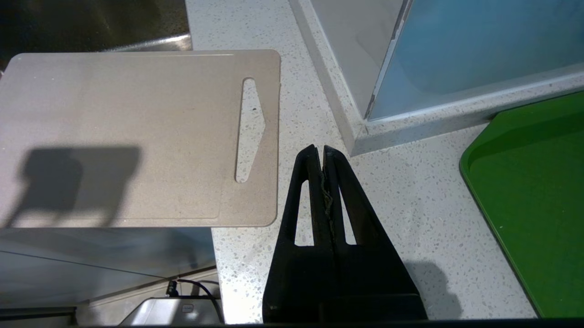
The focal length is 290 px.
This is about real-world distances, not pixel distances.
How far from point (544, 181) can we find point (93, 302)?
56.09 inches

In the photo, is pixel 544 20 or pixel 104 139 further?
pixel 104 139

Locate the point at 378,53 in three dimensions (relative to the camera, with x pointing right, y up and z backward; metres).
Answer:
(0.071, 0.096, -0.248)

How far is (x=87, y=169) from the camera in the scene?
13.25 inches

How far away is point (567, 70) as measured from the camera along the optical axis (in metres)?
0.332

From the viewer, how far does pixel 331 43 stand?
0.356 m

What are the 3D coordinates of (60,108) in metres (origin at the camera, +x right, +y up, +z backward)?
(-0.299, 0.073, -0.371)

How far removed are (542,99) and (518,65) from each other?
0.092 metres

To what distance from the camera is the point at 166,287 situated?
1137mm

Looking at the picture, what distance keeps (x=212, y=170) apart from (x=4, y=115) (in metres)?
0.271

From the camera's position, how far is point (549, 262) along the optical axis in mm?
291

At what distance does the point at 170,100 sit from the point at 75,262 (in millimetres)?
474

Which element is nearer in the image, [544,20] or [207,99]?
[544,20]

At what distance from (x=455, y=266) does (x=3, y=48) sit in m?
0.906

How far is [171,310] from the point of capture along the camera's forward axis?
850 mm

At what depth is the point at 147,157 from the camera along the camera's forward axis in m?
0.347

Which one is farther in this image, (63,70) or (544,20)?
(63,70)

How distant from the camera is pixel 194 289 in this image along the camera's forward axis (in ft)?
3.333

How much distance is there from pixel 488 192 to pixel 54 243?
2.106 feet

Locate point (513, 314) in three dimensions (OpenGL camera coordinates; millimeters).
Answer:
(207, -141, -274)

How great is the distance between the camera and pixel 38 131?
1.154 feet
